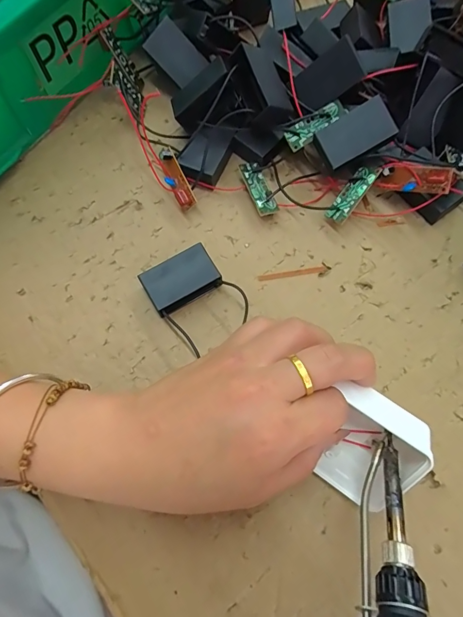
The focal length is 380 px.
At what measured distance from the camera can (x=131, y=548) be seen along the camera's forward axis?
8.43 inches

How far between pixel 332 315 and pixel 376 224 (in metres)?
0.08

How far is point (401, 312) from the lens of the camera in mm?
254

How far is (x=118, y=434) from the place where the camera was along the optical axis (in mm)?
178

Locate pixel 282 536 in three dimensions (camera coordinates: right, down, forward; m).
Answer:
(0.029, 0.129, 0.215)

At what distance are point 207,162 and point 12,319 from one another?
17.4 centimetres

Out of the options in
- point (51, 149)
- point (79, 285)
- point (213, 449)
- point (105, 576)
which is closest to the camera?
point (213, 449)

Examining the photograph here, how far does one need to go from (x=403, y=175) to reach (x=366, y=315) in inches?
3.89

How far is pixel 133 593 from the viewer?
8.14 inches

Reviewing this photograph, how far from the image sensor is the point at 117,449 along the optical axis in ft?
0.57

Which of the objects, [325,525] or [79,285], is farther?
[79,285]

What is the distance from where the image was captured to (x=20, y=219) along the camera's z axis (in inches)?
11.02

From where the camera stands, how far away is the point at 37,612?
22.6 cm

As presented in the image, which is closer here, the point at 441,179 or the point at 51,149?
the point at 441,179

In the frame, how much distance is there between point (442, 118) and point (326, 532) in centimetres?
27.8

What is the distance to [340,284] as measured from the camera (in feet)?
0.85

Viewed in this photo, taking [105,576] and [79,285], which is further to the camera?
[79,285]

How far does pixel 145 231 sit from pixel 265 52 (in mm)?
153

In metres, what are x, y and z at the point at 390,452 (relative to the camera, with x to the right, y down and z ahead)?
(0.081, 0.074, 0.194)

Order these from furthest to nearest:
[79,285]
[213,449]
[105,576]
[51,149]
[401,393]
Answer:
[51,149] > [79,285] > [401,393] > [105,576] > [213,449]

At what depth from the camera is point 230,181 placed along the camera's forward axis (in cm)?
28.8

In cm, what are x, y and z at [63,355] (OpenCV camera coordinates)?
(-11.0, 3.1, 24.9)

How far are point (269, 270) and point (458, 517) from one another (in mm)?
185
